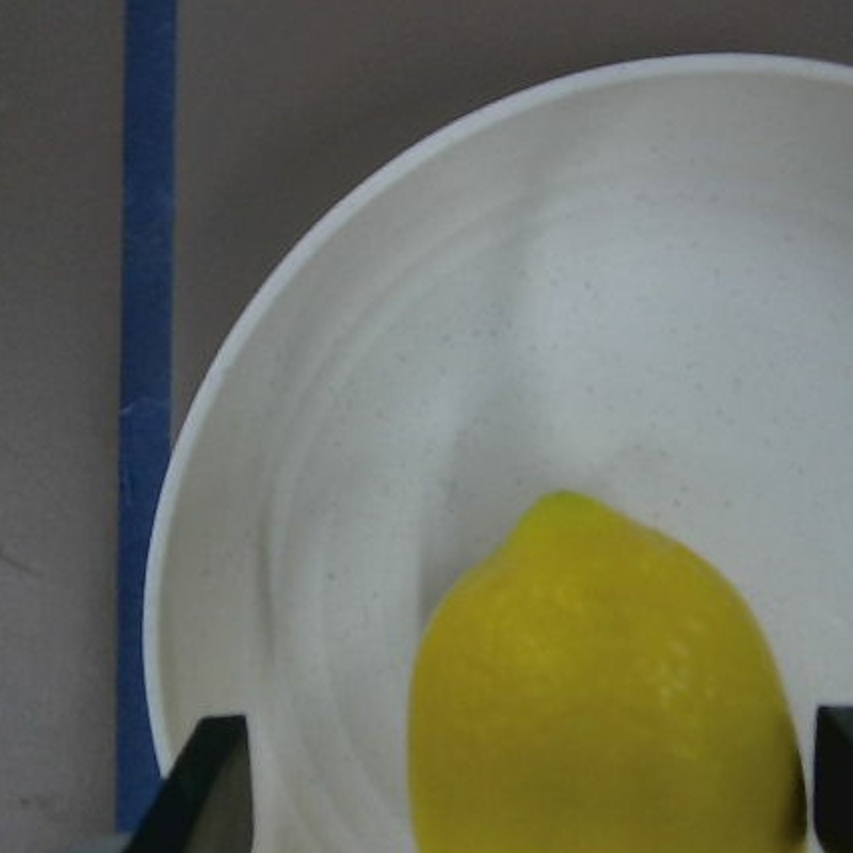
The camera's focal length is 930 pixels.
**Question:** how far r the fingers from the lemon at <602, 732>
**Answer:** Around 36 mm, I'd say.

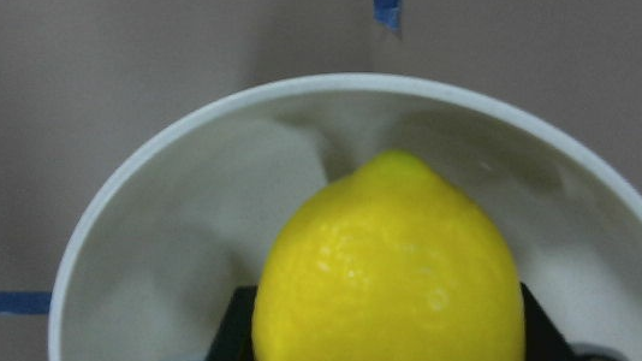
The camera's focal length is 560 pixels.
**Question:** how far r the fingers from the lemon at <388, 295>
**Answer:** Around 42 mm, I'd say.

